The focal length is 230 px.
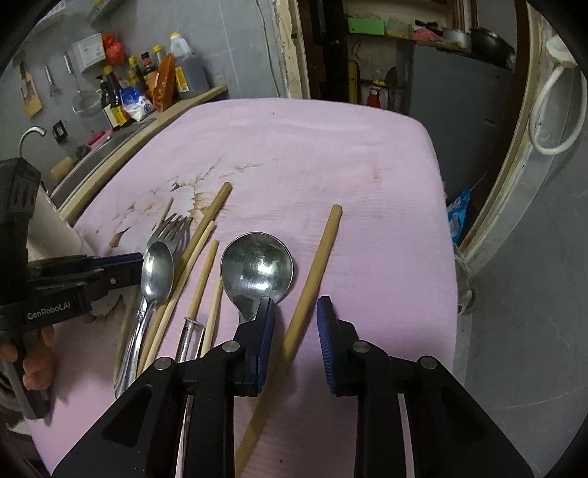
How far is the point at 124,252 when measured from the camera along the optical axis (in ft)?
0.575

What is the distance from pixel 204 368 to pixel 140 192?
10.42 inches

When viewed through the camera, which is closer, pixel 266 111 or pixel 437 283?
pixel 437 283

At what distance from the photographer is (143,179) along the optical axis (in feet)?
0.849

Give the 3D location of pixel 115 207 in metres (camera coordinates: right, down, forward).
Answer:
(-0.238, -0.051, 0.235)

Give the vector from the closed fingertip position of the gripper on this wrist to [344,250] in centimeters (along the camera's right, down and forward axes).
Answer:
(3.3, -3.4, 1.4)

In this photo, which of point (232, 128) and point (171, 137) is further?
point (171, 137)

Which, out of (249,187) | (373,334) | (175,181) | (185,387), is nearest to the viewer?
(185,387)

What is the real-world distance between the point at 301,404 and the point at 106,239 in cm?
25.9

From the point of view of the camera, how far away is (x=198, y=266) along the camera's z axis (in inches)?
6.25

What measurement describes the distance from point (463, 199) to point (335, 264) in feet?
3.366

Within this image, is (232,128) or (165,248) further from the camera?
(232,128)

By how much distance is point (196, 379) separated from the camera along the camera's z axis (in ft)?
0.205

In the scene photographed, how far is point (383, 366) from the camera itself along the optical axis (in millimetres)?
61

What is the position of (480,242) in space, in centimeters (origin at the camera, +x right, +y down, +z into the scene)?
(72.4, -1.1, 64.4)

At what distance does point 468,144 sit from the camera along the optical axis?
702mm

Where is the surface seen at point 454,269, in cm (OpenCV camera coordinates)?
(11.1, 1.6, 12.4)

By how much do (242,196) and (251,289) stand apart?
0.103 meters

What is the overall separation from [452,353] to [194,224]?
0.215m

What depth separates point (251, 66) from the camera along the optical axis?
507mm

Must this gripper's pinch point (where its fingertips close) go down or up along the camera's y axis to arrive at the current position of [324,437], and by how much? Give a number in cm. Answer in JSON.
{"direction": "down", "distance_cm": 5.7}

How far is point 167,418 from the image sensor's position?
4.4 centimetres

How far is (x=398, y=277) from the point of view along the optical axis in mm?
124

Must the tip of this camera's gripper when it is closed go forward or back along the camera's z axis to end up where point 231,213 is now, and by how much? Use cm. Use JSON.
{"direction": "forward", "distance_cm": 5.8}

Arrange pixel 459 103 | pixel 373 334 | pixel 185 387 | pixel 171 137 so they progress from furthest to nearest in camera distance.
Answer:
pixel 459 103 → pixel 171 137 → pixel 373 334 → pixel 185 387

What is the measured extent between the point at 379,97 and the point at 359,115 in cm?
128.1

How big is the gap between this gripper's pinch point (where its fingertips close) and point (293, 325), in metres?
0.014
